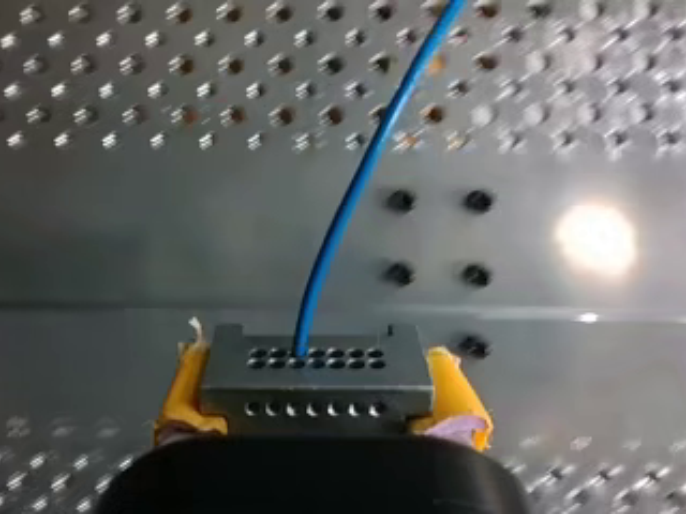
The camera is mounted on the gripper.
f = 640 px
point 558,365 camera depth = 26.8 cm
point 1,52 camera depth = 25.9 cm
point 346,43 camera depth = 25.8 cm
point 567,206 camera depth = 26.3 cm
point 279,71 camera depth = 25.9 cm
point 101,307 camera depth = 26.8 cm
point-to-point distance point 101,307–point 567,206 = 19.5 cm
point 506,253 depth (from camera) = 26.5 cm
